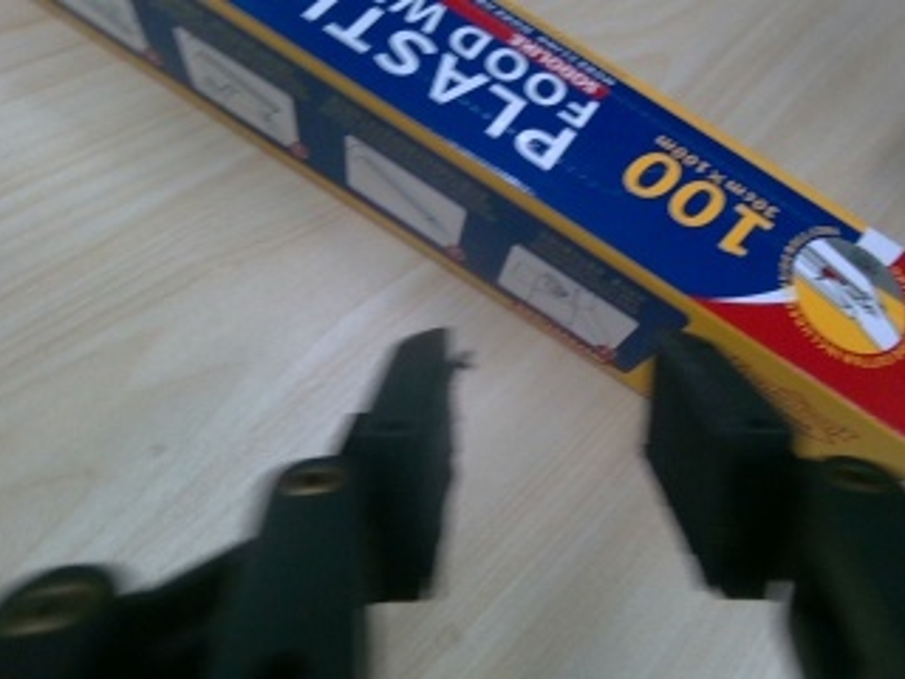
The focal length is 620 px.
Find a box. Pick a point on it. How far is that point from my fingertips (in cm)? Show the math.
Where the fingertips would meet: pixel (545, 380), depth ≈ 11.4 cm
Box: pixel (569, 190), depth ≈ 13.9 cm
Forward = object depth − fingertip depth = 13.9 − 11.4 = 2.5 cm
Right of the fingertips ≈ 0.8 cm
Down from the fingertips ≈ -4.1 cm
Distance = √(forward² + right² + down²) = √(2.5² + 0.8² + (-4.1)²) = 4.9 cm
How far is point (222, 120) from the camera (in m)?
0.186
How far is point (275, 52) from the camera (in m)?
0.146
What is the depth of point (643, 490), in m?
0.171
